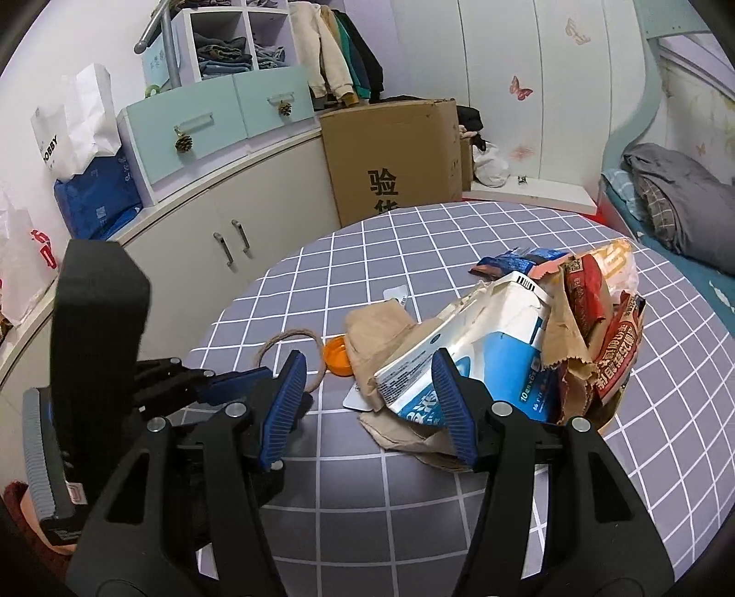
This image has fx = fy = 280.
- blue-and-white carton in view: yes
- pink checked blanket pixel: not found
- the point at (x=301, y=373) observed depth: 0.105 m
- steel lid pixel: can't see any steel lid
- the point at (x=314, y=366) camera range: 0.199 m
